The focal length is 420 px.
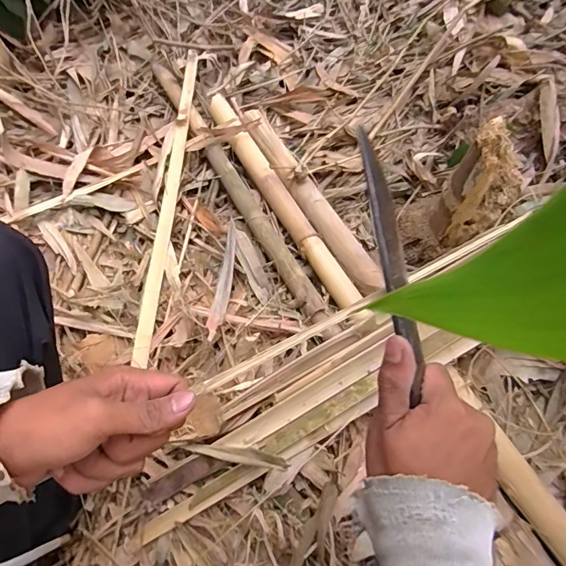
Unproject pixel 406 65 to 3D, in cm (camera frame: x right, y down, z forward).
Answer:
(30.3, -53.2, 102.3)

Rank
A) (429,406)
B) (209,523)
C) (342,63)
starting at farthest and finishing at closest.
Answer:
(342,63), (209,523), (429,406)

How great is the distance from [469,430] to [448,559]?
0.07 m

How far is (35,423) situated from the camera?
0.24 metres

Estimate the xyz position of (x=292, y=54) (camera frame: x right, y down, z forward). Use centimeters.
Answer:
(2.4, -55.0, 100.7)

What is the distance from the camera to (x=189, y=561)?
1.736 ft

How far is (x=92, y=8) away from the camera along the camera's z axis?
0.95m

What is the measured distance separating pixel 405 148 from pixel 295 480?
0.71 metres

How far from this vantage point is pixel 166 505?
57.0 cm

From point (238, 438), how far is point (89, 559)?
0.760 ft

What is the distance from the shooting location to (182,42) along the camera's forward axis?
0.95 meters

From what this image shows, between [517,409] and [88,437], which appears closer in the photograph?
[88,437]

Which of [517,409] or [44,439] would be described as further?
[517,409]

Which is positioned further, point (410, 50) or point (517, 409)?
point (410, 50)

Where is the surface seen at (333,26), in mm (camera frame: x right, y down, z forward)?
(131, -659, 1074)

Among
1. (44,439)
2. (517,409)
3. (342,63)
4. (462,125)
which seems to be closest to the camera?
(44,439)

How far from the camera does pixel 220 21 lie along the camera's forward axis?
101.6 cm

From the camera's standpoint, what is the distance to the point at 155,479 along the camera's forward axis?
0.57 m

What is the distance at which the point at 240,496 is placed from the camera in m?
0.57

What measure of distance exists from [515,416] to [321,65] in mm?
855

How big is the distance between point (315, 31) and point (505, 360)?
0.89m

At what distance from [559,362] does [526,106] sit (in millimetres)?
552

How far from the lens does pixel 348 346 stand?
61.2 cm
